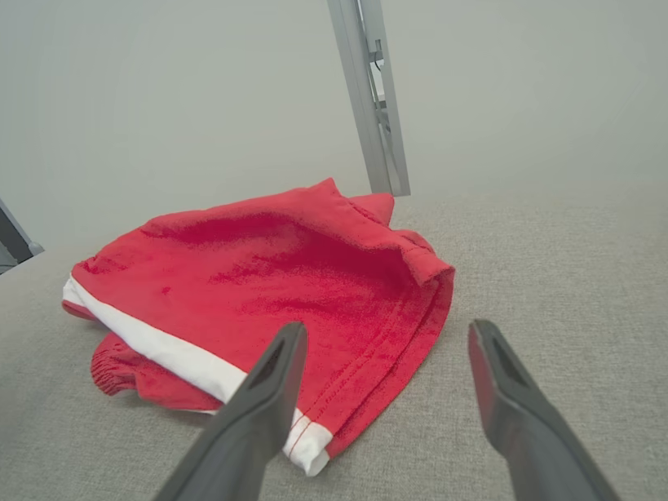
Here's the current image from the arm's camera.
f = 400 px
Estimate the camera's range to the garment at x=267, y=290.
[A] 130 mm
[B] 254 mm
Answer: B
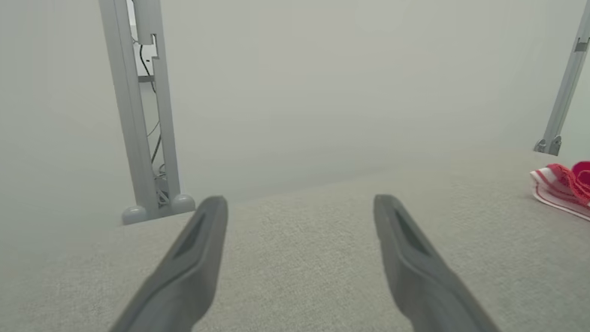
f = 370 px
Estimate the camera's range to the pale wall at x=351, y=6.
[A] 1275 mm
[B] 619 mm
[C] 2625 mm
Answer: B
